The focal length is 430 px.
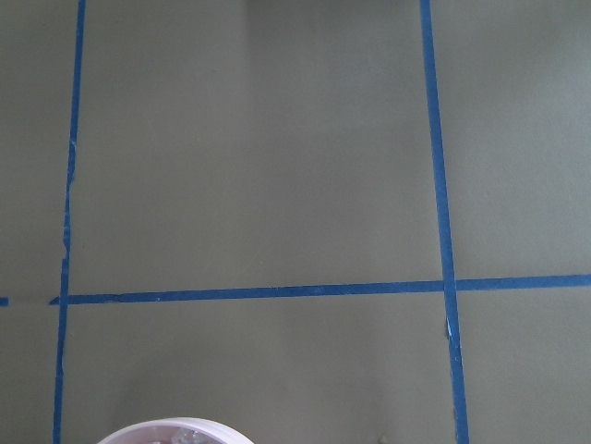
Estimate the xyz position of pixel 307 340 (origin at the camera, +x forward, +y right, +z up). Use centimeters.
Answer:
(41.0, 1.0, -11.5)

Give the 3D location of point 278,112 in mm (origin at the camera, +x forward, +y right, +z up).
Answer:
(452, -19, 115)

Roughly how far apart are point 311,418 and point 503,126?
0.329 metres

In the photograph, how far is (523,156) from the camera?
0.397 meters

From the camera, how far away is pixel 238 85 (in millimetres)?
466

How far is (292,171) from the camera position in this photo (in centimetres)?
44.0

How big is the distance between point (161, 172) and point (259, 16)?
20.5cm

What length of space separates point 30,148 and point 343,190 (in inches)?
14.83

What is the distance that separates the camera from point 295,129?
445mm

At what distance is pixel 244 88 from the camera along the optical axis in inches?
18.29

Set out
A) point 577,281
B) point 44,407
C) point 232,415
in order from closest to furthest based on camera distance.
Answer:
point 577,281
point 232,415
point 44,407

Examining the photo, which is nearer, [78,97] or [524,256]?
[524,256]

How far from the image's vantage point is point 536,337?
0.371 meters

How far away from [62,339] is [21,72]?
1.089 feet

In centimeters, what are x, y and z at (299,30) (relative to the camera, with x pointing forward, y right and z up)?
(46.2, 0.3, 20.5)

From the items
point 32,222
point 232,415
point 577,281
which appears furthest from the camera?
point 32,222

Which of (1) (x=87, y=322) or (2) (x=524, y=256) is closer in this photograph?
(2) (x=524, y=256)

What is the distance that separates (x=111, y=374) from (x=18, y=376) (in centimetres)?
11.3

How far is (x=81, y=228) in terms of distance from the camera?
478 millimetres

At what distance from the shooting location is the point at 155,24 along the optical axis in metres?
0.500

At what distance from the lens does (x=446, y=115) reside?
417 mm

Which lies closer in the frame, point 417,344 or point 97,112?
point 417,344

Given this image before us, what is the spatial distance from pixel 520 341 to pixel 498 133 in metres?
0.191
